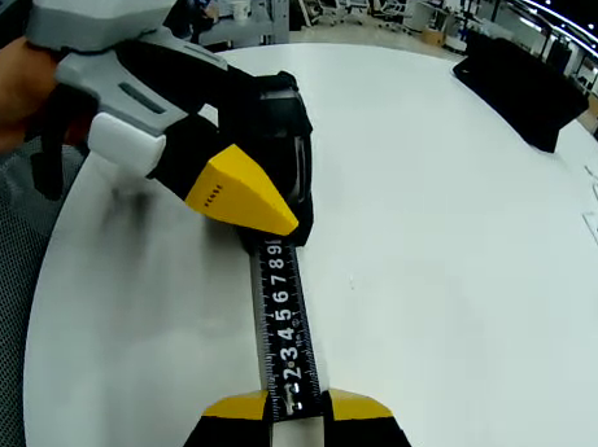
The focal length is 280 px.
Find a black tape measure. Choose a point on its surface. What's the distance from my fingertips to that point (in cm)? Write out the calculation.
Where the fingertips would meet: pixel (298, 388), depth: about 12.5 cm
Black tape measure: pixel (286, 349), depth: about 11.9 cm
Ahead = object depth - fingertip depth = 11.9 - 12.5 = -0.6 cm
Right of the fingertips: about -0.6 cm
Down from the fingertips: about -2.3 cm
Distance = sqrt(ahead^2 + right^2 + down^2) = sqrt((-0.6)^2 + (-0.6)^2 + (-2.3)^2) = 2.5 cm
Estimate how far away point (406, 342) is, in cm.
13.5
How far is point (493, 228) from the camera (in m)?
0.173
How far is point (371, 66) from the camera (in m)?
0.326
